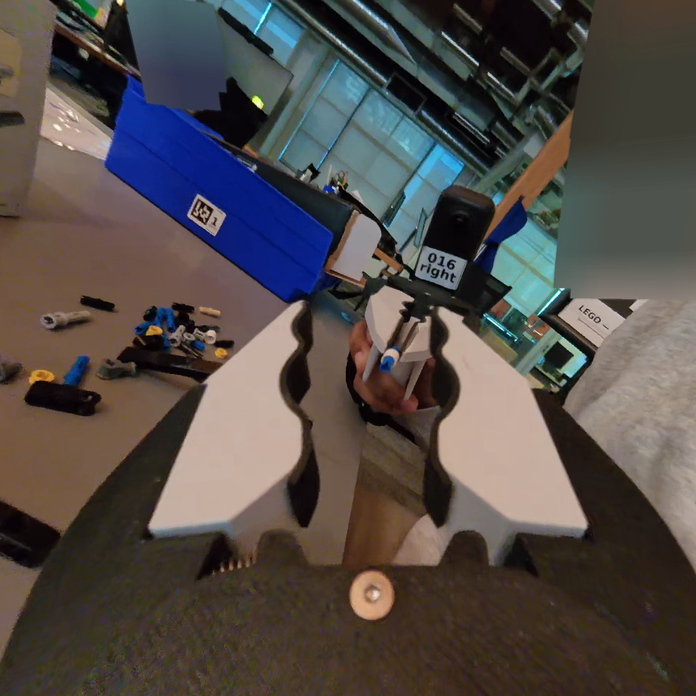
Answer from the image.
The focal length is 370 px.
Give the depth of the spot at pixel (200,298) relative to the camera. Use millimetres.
about 328 mm
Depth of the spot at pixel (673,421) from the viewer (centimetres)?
about 19.6 cm
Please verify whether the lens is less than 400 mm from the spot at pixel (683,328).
yes
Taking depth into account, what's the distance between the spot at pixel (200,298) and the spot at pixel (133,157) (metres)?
about 0.246 m
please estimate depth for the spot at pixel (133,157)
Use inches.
about 17.7 in
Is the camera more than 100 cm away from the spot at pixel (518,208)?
yes
